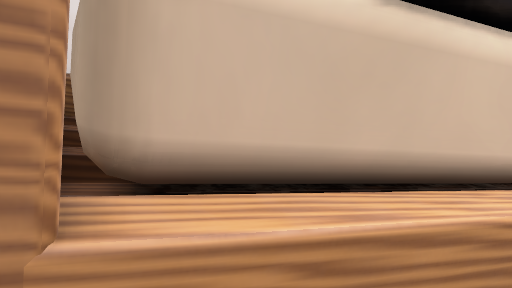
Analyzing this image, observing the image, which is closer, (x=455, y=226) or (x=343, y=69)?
(x=455, y=226)

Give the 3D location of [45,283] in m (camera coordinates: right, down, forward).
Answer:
(-0.112, 0.074, 0.206)

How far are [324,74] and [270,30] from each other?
0.247 feet

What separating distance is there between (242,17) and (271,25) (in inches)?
1.18

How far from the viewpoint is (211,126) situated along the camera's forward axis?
0.355 metres

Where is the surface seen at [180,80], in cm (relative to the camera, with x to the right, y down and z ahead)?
(-6.5, -5.5, 33.4)

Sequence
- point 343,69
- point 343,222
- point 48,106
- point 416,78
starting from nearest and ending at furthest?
point 48,106, point 343,222, point 343,69, point 416,78

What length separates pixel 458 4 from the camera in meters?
0.549

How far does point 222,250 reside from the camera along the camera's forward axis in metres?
0.248

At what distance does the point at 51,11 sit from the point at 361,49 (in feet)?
1.016

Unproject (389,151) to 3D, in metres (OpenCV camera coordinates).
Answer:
(0.158, 0.009, 0.459)

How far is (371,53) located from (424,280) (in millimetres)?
231

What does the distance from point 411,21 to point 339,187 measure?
0.365 metres

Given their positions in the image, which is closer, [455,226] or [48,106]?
[48,106]

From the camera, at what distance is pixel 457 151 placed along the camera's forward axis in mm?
510

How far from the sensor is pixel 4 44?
0.578 ft

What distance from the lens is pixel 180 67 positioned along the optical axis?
33.2 centimetres

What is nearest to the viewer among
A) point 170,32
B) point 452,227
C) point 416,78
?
point 170,32

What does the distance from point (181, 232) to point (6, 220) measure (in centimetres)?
9.4

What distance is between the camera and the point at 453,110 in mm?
490

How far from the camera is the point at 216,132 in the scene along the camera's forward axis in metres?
0.359

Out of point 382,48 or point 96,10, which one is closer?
point 96,10

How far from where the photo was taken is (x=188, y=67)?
0.335m
